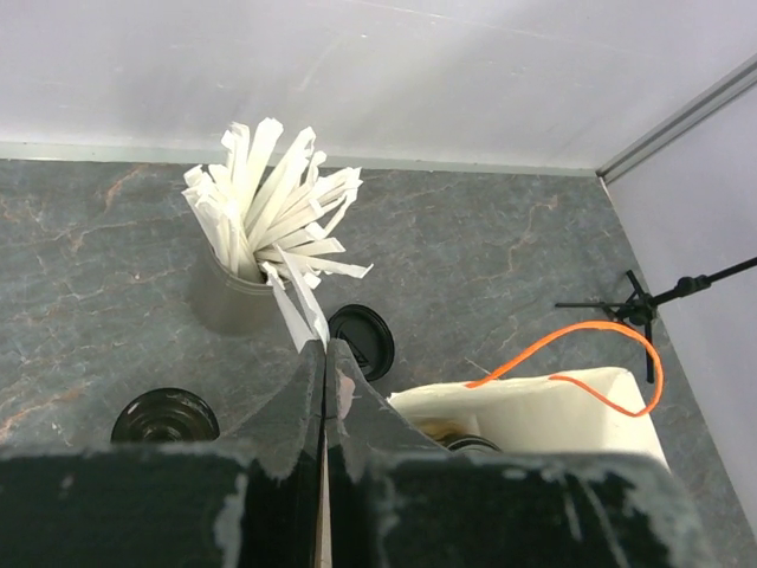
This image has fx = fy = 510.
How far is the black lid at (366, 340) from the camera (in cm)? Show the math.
Physical span ≈ 9.3 cm
Opposite edges: (341, 308), (389, 369)
Apparent span = √((389 - 341)² + (369 - 308)²) = 78 px
Distance = focal length × physical span / apparent span = 510 × 9.3 / 78 = 60.8 cm
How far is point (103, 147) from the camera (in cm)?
61.6
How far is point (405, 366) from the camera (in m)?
0.64
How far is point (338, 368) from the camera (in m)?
0.12
